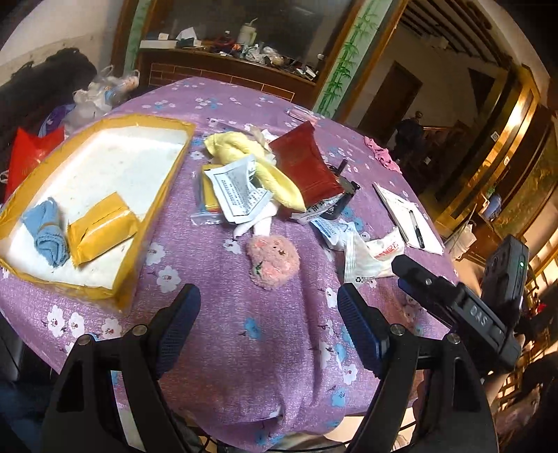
Tell me the distance between the camera and the point near (227,59). I need it in mm. A rough figure will do.
Approximately 945 millimeters.
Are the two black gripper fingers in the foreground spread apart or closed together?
Spread apart
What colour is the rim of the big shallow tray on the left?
Yellow
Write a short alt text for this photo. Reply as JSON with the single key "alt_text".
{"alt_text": "A black robot gripper reaches over a cloth-covered table holding a pile of assorted items, with a shallow tray to the left."}
Give the depth of the point near (418,236) relative to the camera. I need it in mm. A rough figure will do.
Approximately 393 millimeters.
